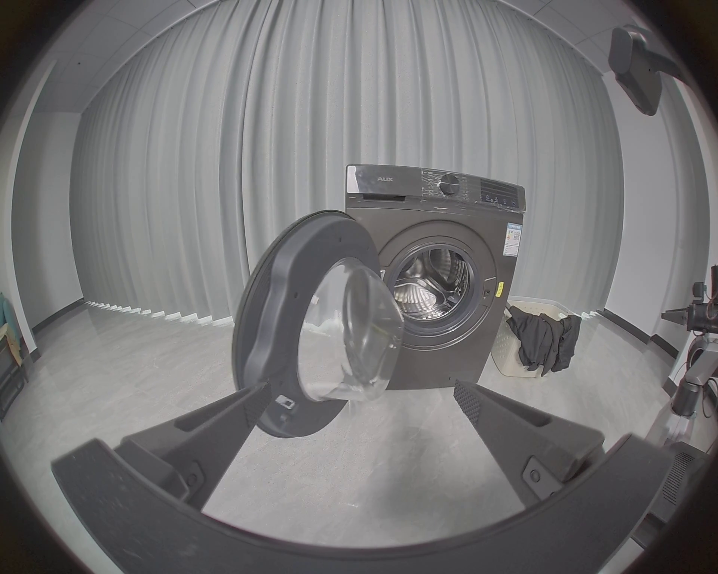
(1) Please estimate how far the spot at pixel (189, 326) lies from the spot at pixel (276, 366).
a) 2.524 m b) 1.515 m
Solution: b) 1.515 m
(2) I need to know which of the spot at pixel (189, 326) and the spot at pixel (334, 427) is farther from the camera.
a) the spot at pixel (189, 326) b) the spot at pixel (334, 427)
Solution: a) the spot at pixel (189, 326)
(3) Depth check: which is nearer the camera, the spot at pixel (350, 202) or the spot at pixel (276, 366)?
a) the spot at pixel (350, 202) b) the spot at pixel (276, 366)
Solution: b) the spot at pixel (276, 366)
(4) camera to the spot at pixel (433, 178) distance pls
a) 0.127 m b) 0.493 m c) 0.314 m d) 0.200 m
Solution: b) 0.493 m
